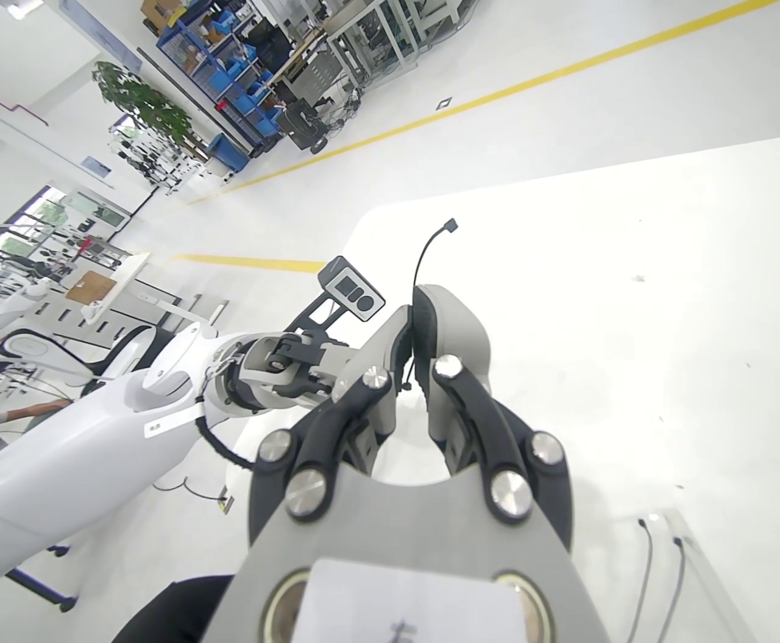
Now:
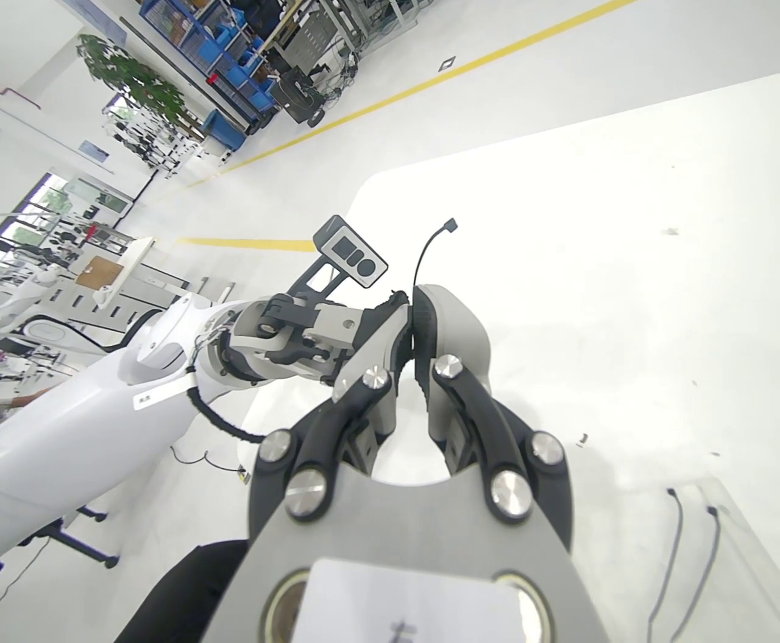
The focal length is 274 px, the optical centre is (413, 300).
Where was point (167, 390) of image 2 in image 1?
[177, 419]
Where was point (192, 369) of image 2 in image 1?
[201, 399]
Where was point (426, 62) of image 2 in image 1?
[424, 101]
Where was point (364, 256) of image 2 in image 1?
[364, 293]
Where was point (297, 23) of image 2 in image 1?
[305, 60]
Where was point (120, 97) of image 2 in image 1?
[129, 118]
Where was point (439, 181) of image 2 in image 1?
[434, 218]
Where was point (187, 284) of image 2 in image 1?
[179, 301]
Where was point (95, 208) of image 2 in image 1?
[91, 221]
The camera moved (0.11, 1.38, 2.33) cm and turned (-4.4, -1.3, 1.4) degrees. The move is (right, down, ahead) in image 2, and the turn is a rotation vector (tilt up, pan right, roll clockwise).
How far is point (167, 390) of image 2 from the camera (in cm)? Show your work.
Same point in image 1: (177, 419)
Lens distortion: small
Without the rotation = (177, 419) rotated by (4.4, 1.3, -1.4) degrees = (197, 398)
Disparity in x = 197 − 167 = 30 px
Pixels from centre = 197 − 413 = -216 px
Depth = (focal length × move right − pixels from centre × move ahead) ÷ disparity = (274 × 0.11 − (-216) × 2.33) ÷ 30 = (30.14 − (-503.28)) ÷ 30 = 533.42 ÷ 30 = 17.8 cm
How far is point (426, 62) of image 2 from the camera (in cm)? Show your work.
Same point in image 1: (424, 101)
Lens distortion: small
Without the rotation = (424, 101) rotated by (4.4, 1.3, -1.4) degrees = (426, 66)
Disparity in y = 66 − 62 = 4 px, too small to triangulate
Estimated depth ≈ 233.4 cm
